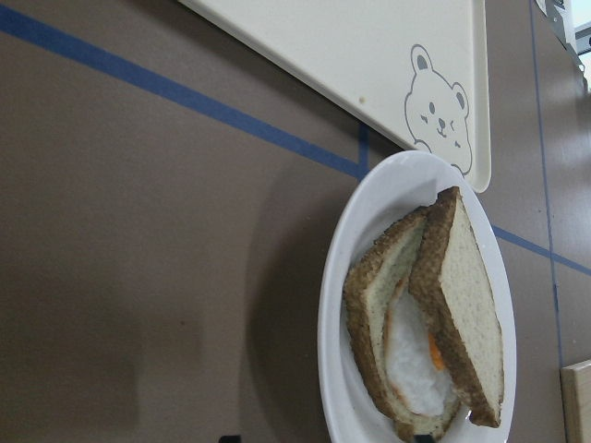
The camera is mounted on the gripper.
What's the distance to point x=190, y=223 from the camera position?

7.7 in

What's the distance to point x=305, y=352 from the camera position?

9.2 in

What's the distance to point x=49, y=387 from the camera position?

5.8 in

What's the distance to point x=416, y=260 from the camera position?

9.3 in

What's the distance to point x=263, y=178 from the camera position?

9.0 in

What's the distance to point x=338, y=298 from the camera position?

8.2 in

